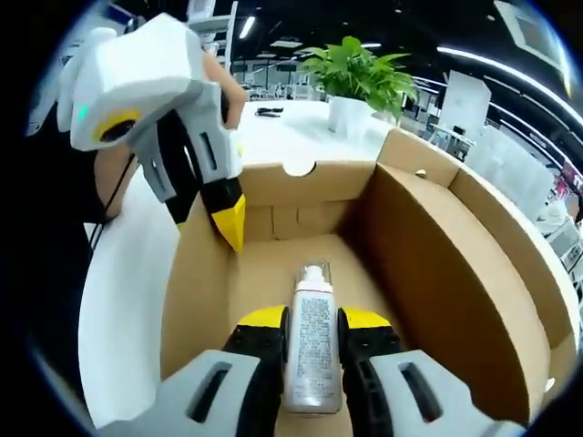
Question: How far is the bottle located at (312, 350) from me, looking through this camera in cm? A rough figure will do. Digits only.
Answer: 9

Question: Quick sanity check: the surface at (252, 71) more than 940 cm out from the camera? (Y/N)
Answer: N

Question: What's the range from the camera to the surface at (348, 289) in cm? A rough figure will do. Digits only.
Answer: 17

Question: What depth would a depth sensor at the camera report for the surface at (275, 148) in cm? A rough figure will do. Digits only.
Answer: 42

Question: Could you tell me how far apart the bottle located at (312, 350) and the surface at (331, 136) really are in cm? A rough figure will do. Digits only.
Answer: 57

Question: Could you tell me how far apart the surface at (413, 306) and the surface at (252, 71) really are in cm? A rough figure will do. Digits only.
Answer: 599

